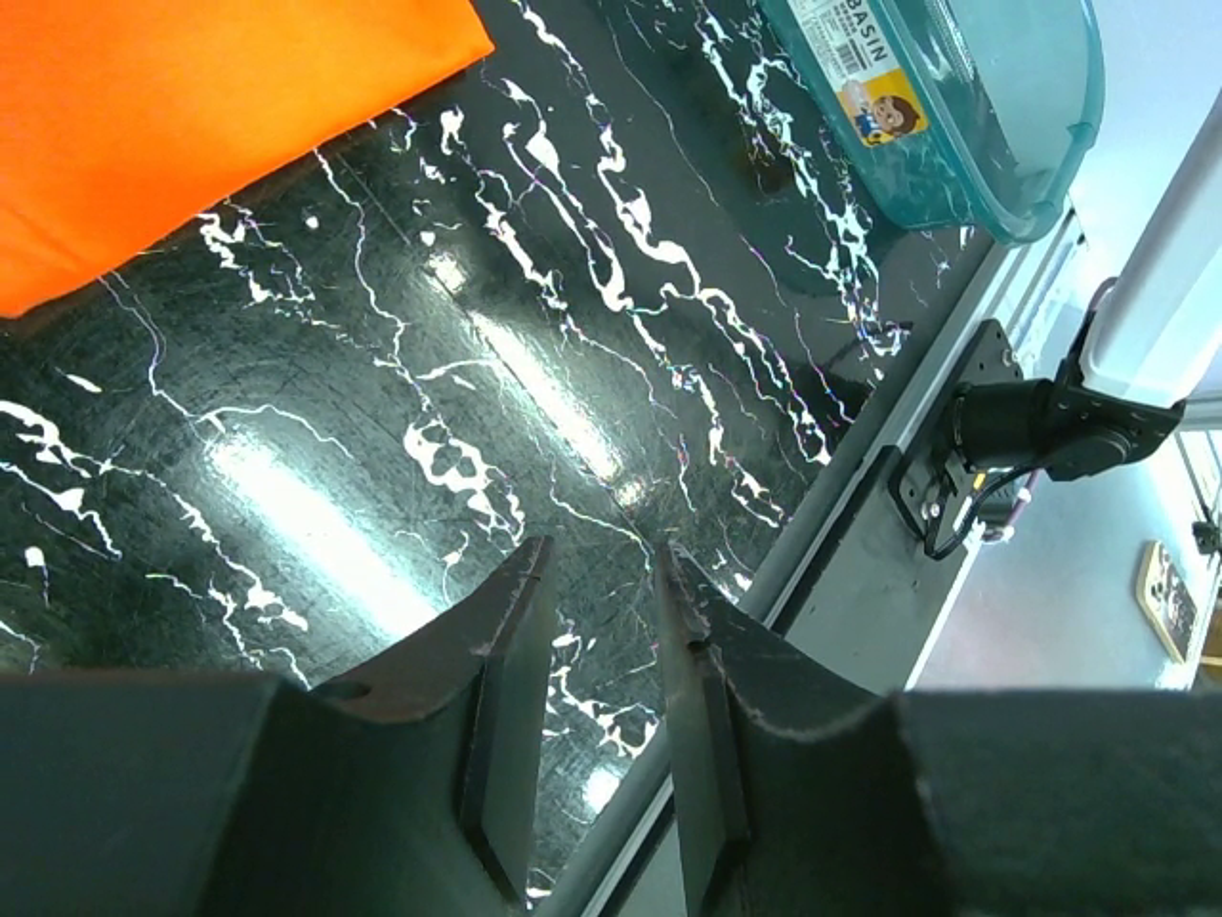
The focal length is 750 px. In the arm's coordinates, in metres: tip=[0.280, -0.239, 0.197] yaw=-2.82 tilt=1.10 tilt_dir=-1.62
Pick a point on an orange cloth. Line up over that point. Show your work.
Orange cloth: pixel (142, 106)
Spot straight below the gripper: (337, 550)
Error right in the image ≈ -0.080 m
Error up in the image ≈ 0.145 m
Image right, in the arm's axes = (cos(yaw), sin(yaw)) = (cos(-2.82), sin(-2.82)) = (-0.949, -0.316)
Image up, in the arm's axes = (-sin(yaw), cos(yaw)) = (0.316, -0.949)
Move = error right × image right + error up × image up = -0.080 × (-0.949, -0.316) + 0.145 × (0.316, -0.949) = (0.122, -0.112) m
Goal = tip + move = (0.280, -0.239) + (0.122, -0.112) = (0.402, -0.351) m
Length of the move = √(0.122² + (-0.112)²) = 0.166 m
Lined up to begin with (within 0.02 m)? 0.166 ≥ 0.02, so no
